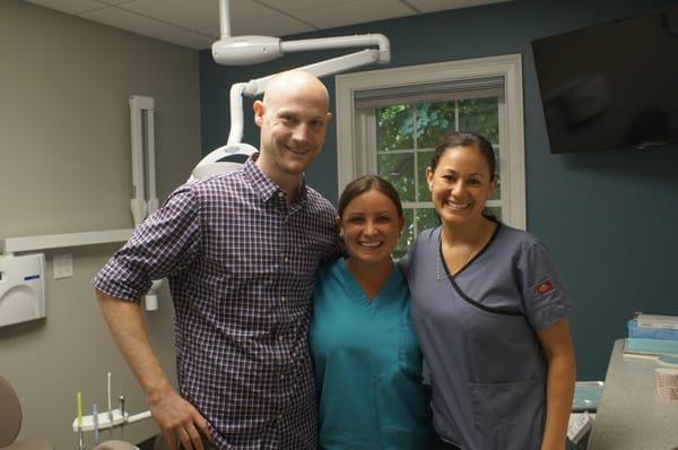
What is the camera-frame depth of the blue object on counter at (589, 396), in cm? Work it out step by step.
Opposite edges: (588, 381), (588, 412)
Real span across the view ≈ 10.5 cm
Span in pixels = 412 − 381 = 31 px
Focal length ≈ 610 px
Depth = focal length × real span / span in pixels = 610 × 10.5 / 31 = 206.6 cm
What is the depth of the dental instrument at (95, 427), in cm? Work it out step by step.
Opposite edges: (94, 404), (97, 444)
Real span across the view ≈ 13.8 cm
Span in pixels = √((97 − 94)² + (444 − 404)²) = 40 px
Depth = focal length × real span / span in pixels = 610 × 13.8 / 40 = 210.4 cm
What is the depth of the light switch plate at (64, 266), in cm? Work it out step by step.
Opposite edges: (62, 253), (62, 278)
Real span across the view ≈ 12.5 cm
Span in pixels = 278 − 253 = 25 px
Depth = focal length × real span / span in pixels = 610 × 12.5 / 25 = 305.0 cm
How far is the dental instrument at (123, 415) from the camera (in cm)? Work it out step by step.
Opposite edges: (122, 394), (123, 439)
Real span across the view ≈ 15.8 cm
Span in pixels = √((123 − 122)² + (439 − 394)²) = 45 px
Depth = focal length × real span / span in pixels = 610 × 15.8 / 45 = 214.2 cm
